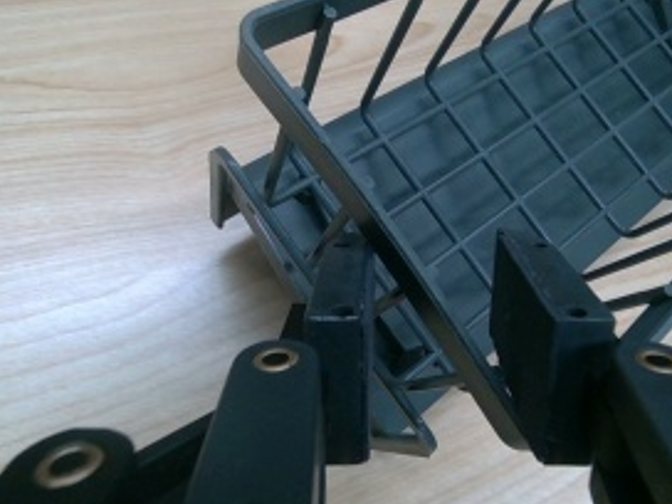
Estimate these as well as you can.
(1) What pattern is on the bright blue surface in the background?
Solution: Wood grain, but it's pale tan, not blue.
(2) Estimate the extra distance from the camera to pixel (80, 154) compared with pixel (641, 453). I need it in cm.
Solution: Something like 15.1cm.
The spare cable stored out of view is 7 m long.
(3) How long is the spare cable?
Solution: 7 m
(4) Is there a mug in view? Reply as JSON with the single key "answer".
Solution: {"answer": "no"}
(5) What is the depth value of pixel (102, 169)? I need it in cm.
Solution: Depth: 20.8cm.
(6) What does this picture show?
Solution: A black two-fingered gripper is positioned around the rim of a dark grey wire basket with a tray beneath it, on a light wood-grain surface.
